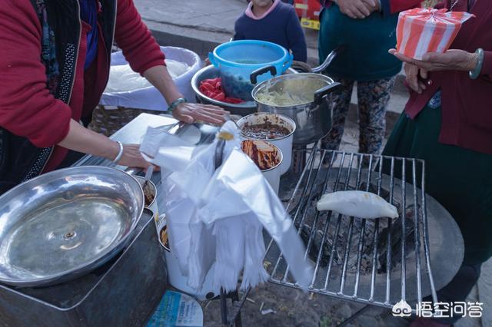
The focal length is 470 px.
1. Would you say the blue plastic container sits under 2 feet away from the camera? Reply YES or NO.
NO
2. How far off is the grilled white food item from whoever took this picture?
Estimated at 3.8 feet.
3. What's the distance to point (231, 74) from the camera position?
Approximately 5.0 feet.
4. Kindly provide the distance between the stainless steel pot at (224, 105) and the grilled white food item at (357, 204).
They're about 1.9 feet apart.
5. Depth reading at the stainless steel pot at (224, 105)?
It's about 5.0 feet away.
